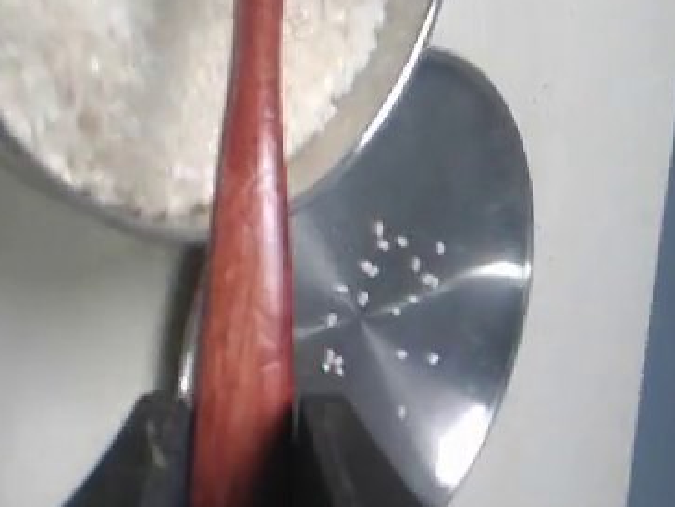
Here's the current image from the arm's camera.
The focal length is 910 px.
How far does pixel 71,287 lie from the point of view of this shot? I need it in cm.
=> Roughly 24.0 centimeters
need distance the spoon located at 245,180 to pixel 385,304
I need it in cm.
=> Roughly 23.8 centimeters
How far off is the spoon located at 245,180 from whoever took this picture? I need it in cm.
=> Roughly 11.8 centimeters
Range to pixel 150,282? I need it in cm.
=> Roughly 26.1 centimeters
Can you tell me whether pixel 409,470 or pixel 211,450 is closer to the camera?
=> Pixel 211,450
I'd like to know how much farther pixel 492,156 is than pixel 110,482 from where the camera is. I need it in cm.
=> Roughly 27.6 centimeters
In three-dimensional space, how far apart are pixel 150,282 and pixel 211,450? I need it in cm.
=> Roughly 15.7 centimeters
